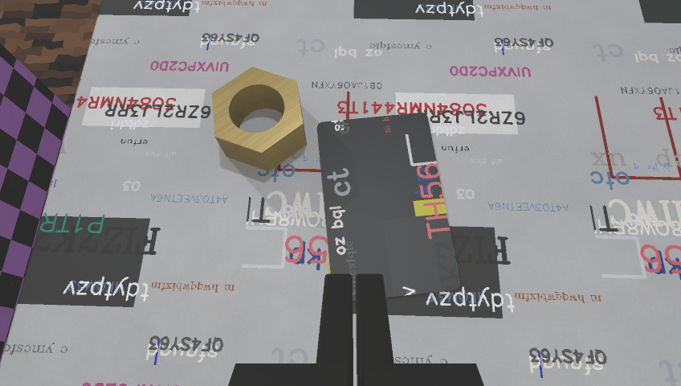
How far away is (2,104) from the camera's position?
2.097 ft

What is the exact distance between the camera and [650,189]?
0.675 ft

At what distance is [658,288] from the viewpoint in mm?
190

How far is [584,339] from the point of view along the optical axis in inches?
7.20

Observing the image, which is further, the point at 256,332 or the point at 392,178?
the point at 392,178

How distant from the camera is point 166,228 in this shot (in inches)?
7.96

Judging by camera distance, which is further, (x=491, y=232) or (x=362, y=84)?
(x=362, y=84)

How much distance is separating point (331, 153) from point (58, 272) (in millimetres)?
130

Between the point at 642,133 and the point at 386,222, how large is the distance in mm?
131

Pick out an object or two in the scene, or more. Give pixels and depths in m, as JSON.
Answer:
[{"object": "card", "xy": [386, 203], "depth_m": 0.204}, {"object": "nut", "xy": [250, 100], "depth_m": 0.214}]

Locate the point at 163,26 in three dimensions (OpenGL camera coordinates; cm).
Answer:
(-9.5, 8.9, -24.3)

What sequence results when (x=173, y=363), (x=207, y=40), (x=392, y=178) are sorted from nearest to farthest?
(x=173, y=363) → (x=392, y=178) → (x=207, y=40)

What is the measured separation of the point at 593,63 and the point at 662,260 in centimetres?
10.2

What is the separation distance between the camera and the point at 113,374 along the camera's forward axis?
0.593 feet

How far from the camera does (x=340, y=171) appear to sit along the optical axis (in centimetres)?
21.0

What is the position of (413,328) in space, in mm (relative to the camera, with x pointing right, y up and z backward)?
(30, -55, -185)

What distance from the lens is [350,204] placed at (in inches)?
8.03

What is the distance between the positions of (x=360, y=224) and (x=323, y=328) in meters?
0.119
